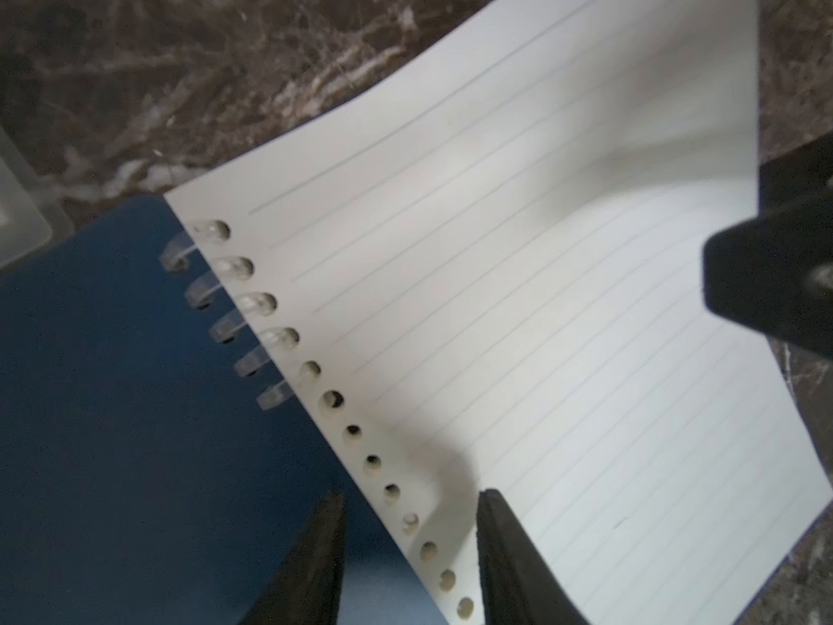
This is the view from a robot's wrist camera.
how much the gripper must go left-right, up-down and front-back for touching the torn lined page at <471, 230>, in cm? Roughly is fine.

2cm to the right, then 6cm up, then 4cm forward

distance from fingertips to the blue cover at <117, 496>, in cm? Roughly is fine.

7cm

